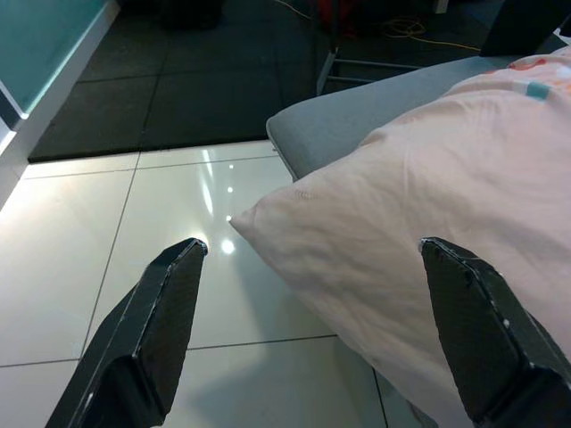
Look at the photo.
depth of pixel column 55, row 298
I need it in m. 0.846
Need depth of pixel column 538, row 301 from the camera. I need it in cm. 23.6
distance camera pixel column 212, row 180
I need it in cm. 108.6
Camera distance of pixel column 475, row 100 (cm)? 38.3
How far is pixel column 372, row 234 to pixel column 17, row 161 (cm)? 119.4
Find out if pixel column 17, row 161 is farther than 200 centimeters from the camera Nope
